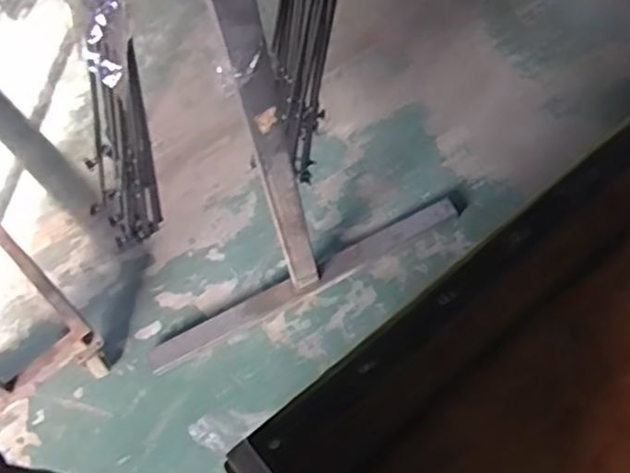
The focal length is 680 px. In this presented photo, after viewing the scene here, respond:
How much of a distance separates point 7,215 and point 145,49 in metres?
0.591

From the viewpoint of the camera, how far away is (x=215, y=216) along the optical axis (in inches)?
67.51

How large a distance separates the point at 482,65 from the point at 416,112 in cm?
27.4

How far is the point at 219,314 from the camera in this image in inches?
61.58

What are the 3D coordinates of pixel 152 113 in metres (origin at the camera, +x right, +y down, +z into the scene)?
(-0.432, -0.331, 1.882)

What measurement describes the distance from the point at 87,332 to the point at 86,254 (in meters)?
0.297

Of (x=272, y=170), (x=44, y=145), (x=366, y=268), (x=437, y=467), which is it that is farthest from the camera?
(x=44, y=145)

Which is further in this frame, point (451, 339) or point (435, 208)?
point (435, 208)

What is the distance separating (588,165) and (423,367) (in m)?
0.330

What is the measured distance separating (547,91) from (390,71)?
44.1 centimetres

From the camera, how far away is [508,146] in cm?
170.7

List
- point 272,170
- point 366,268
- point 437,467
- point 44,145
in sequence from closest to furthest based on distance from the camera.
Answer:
point 437,467 → point 272,170 → point 366,268 → point 44,145

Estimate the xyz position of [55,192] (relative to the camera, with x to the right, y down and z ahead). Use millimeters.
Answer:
(-641, -112, 1786)

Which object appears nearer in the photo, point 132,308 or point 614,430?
point 614,430

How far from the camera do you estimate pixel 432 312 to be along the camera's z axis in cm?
75.4

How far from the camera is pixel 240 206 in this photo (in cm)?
171.6

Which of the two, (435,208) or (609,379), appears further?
(435,208)

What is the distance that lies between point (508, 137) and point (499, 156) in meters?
0.056

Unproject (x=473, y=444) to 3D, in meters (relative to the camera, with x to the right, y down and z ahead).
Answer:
(0.164, 0.215, 0.687)

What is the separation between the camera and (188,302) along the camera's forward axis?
1619mm

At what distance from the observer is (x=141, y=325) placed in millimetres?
1601

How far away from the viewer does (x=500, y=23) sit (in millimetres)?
1889

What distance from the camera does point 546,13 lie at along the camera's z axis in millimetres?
1877
